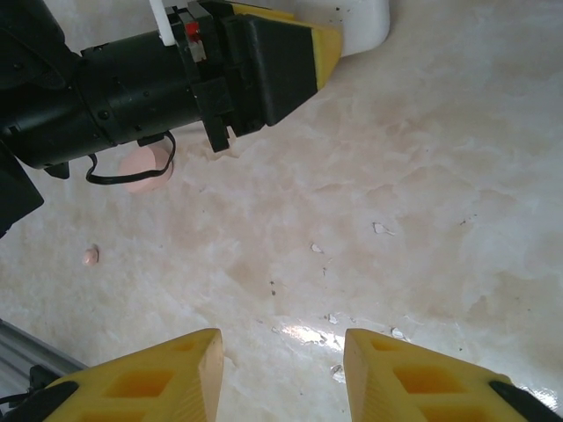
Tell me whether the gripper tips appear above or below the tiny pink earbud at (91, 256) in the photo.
below
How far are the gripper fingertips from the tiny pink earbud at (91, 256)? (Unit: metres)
0.397
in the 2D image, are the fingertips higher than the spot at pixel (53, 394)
yes
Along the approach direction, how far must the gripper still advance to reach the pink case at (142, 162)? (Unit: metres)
0.254
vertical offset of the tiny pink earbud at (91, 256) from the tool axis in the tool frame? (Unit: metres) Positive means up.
-0.153
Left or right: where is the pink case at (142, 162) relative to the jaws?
left
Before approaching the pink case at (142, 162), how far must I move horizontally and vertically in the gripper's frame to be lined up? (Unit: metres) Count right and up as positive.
-0.134, -0.027
